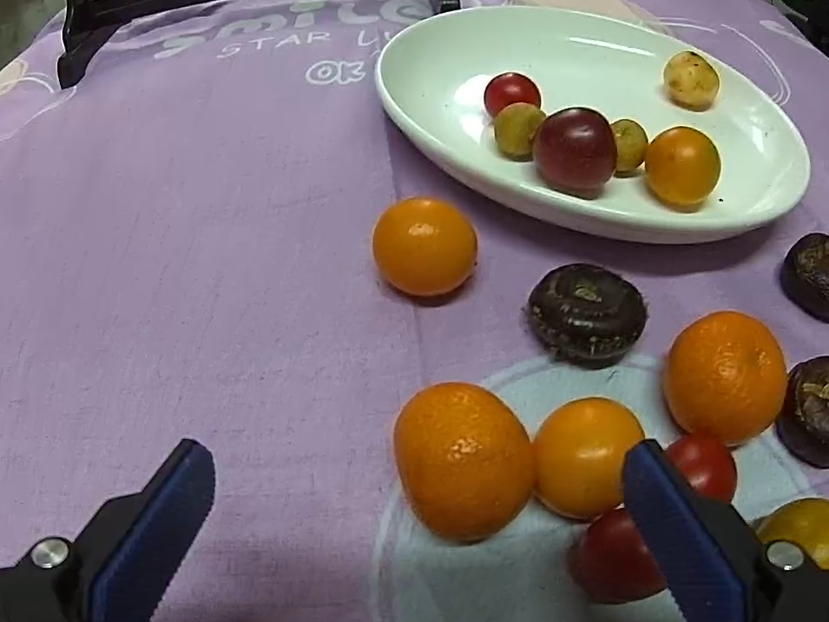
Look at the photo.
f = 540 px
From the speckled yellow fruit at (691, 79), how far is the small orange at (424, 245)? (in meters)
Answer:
Best guess: 0.237m.
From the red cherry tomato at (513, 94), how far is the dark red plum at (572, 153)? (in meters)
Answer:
Best guess: 0.061m.
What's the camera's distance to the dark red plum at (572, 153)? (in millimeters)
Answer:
Around 221mm.
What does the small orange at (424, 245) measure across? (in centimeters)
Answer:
Probably around 3.9cm.
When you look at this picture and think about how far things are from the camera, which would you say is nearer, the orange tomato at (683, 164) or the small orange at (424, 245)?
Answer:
Closer: the small orange
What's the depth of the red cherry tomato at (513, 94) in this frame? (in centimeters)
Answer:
It's about 26.2cm away.
